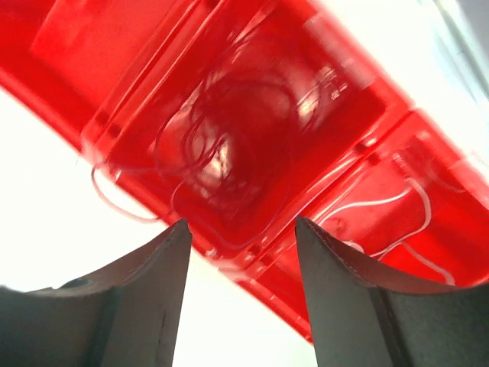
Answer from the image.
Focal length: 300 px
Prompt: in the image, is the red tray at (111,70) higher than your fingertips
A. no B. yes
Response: B.

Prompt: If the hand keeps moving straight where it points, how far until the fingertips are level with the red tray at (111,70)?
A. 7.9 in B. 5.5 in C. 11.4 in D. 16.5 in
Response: B.

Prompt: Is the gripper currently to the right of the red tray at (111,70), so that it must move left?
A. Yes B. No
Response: A.

